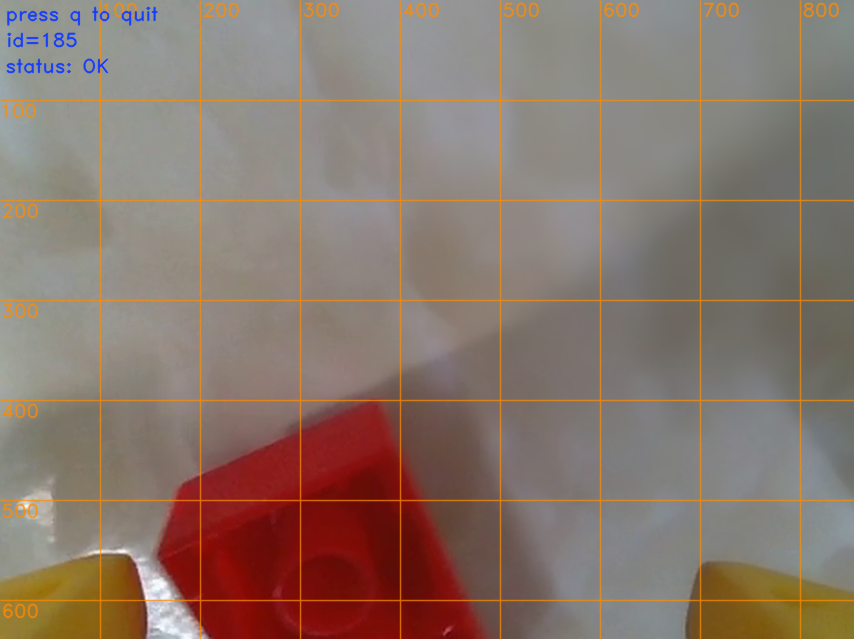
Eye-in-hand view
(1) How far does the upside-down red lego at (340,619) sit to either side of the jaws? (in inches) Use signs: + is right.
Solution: -0.4
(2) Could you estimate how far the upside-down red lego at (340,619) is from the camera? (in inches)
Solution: 3.7
